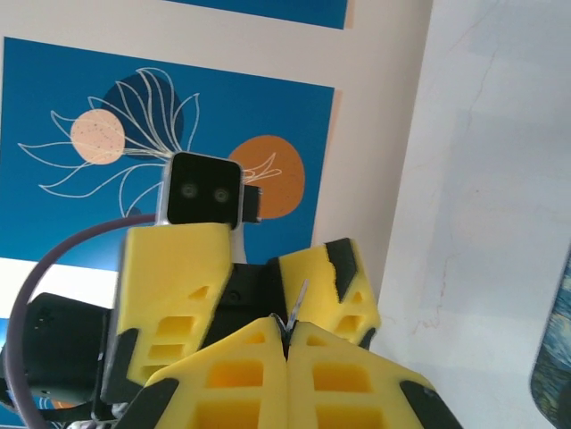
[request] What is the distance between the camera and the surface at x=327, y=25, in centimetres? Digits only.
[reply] 64.8
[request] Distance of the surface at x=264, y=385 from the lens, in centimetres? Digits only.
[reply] 6.3
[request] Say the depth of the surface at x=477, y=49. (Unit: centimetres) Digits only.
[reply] 42.6
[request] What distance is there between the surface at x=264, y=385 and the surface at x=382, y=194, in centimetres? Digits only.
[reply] 65.9
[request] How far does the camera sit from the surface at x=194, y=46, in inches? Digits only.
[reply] 25.3
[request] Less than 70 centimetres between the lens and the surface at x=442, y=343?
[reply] yes
